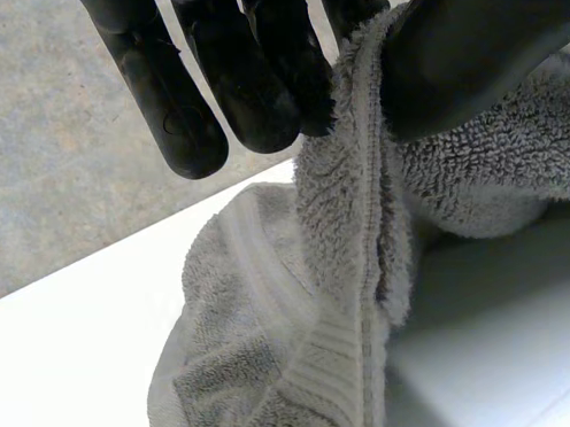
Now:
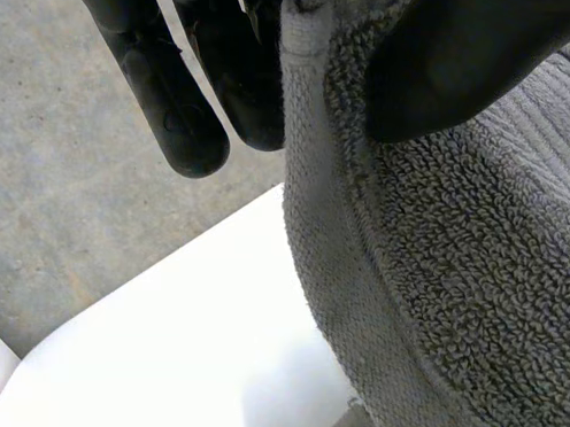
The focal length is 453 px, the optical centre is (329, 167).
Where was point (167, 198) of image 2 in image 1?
[81, 210]
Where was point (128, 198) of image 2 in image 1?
[44, 207]
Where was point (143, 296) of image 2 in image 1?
[41, 297]
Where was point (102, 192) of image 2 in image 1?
[20, 199]
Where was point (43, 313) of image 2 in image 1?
out of view
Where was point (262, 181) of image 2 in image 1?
[171, 204]
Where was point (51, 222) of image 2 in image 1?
out of view
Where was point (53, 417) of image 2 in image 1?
out of view
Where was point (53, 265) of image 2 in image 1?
out of view
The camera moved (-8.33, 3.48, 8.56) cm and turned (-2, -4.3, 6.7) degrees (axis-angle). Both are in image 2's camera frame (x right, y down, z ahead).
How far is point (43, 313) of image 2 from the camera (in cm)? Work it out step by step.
Match in image 1: out of view, so can't triangulate
Depth by eye ≈ 50.1 cm
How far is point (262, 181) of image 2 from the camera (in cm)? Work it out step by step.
Match in image 1: (171, 204)
Lens distortion: small
Corrected for the turn = (171, 204) rotated by (2, 4.3, -6.7) degrees = (213, 203)
Shift in x = 213 - 262 = -49 px
Pixels from centre = 213 - 329 = -116 px
Depth = (focal length · move right - pixels from centre · move ahead) / shift = (453 · (-8.33) - (-116) · 8.56) / (-49) = (-3773.49 - (-992.96)) / (-49) = -2780.53 / (-49) = 56.7 cm
